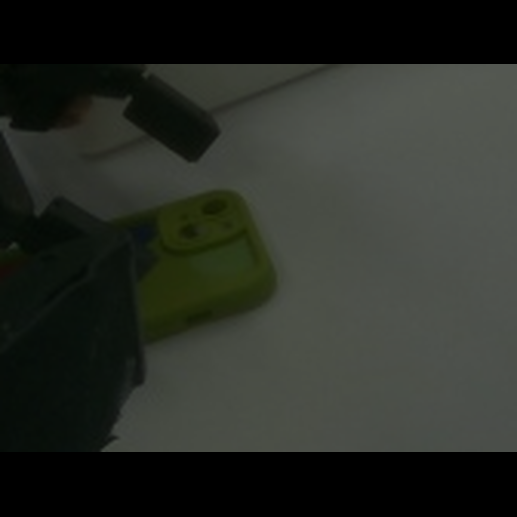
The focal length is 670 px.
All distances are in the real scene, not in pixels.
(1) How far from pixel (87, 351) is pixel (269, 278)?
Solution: About 202 millimeters
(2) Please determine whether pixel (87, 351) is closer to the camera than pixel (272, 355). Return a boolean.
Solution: True
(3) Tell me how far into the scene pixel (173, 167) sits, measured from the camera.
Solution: About 376 millimeters
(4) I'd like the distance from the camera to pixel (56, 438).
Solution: About 77 millimeters
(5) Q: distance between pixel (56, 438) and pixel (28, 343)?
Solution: About 12 millimeters
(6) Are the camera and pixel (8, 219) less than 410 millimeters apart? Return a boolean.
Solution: True
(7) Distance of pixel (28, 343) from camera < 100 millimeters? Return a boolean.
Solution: True
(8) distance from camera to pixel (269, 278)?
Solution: About 282 millimeters
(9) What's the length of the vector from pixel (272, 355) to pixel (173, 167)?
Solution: About 151 millimeters
